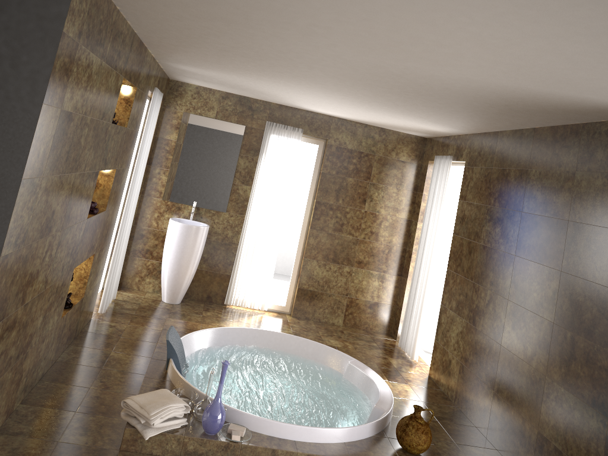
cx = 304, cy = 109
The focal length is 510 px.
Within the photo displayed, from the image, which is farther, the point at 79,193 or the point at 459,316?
the point at 459,316

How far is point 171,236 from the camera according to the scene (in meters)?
5.72

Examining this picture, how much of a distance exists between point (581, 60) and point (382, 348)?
14.6 ft

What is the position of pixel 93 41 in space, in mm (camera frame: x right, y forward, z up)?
(-1205, 2937, 393)

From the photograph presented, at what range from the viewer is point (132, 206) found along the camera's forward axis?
5.35 meters

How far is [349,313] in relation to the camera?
20.7ft

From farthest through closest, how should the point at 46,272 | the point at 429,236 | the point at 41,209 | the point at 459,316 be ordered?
the point at 429,236, the point at 459,316, the point at 46,272, the point at 41,209

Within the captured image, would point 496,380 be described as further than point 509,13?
Yes

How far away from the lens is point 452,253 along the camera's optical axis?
17.3ft

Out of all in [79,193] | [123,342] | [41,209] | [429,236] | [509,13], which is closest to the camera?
[509,13]

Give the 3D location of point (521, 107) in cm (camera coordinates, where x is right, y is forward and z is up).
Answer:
(155, 365, 2)

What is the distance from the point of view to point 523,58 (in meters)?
2.54

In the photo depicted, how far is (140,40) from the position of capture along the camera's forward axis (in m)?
4.14

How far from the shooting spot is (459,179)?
248 inches

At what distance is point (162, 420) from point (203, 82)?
12.0ft

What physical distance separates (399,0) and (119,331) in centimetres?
405

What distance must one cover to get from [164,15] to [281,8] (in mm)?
985

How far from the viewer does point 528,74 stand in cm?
280

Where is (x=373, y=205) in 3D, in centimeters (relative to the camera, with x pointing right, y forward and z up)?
(88, 648, -120)

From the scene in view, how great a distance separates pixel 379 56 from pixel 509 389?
9.11ft

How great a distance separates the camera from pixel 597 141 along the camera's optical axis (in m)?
3.54

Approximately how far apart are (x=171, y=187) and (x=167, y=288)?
1.14m

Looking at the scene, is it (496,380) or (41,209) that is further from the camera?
(496,380)
